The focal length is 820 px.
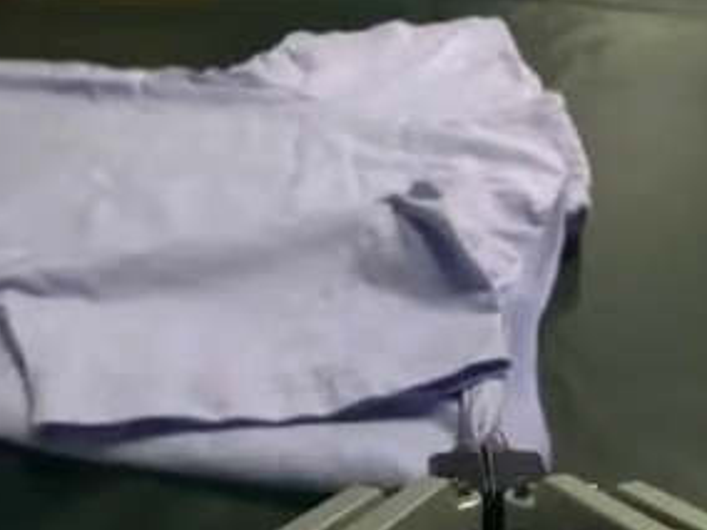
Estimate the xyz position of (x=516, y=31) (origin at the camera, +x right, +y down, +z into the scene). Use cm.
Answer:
(11.3, -16.0, 55.3)

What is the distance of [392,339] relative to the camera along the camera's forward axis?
0.910ft

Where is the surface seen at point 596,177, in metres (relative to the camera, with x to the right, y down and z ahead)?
(0.118, -0.042, 0.387)

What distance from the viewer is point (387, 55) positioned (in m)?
0.510

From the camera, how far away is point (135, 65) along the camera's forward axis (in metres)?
0.556

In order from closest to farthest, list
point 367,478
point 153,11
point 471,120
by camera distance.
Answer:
point 367,478, point 471,120, point 153,11

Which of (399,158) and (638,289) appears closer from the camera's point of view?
(638,289)

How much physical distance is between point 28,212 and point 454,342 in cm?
20.5

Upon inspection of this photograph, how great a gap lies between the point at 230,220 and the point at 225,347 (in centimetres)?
7.3

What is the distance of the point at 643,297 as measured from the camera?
0.308 meters

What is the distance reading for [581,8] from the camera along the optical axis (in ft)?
1.889

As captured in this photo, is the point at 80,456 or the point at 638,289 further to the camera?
the point at 638,289

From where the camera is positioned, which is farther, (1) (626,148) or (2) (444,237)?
(1) (626,148)

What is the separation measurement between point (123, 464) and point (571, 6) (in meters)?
0.461

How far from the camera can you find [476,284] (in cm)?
28.5

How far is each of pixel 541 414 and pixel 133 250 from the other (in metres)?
0.169

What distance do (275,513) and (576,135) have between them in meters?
0.233

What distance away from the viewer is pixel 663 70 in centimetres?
48.1

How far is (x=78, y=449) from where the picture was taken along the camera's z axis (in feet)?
0.911

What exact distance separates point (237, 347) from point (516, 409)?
9.7 cm

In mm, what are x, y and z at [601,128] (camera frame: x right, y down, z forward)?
(133, -73, 427)

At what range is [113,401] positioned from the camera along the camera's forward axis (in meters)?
0.279

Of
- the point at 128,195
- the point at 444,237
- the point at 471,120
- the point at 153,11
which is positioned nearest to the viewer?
the point at 444,237
